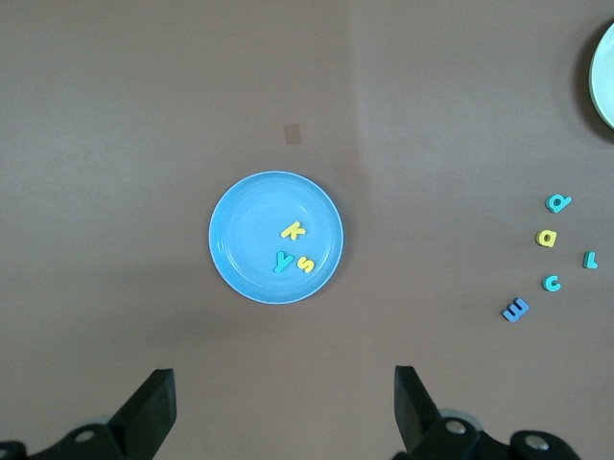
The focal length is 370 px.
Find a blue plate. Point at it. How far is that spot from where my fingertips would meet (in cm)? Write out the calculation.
Where the fingertips would meet: pixel (286, 374), depth ~ 16.4 cm
Blue plate: pixel (261, 263), depth ~ 57.0 cm
Ahead = object depth - fingertip depth = 57.0 - 16.4 = 40.6 cm
Right of the fingertips ~ -6.4 cm
Down from the fingertips ~ -1.8 cm
Distance = sqrt(ahead**2 + right**2 + down**2) = sqrt(40.6**2 + (-6.4)**2 + (-1.8)**2) = 41.1 cm
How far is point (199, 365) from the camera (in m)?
0.593
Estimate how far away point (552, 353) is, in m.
0.589
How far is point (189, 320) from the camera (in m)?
0.585
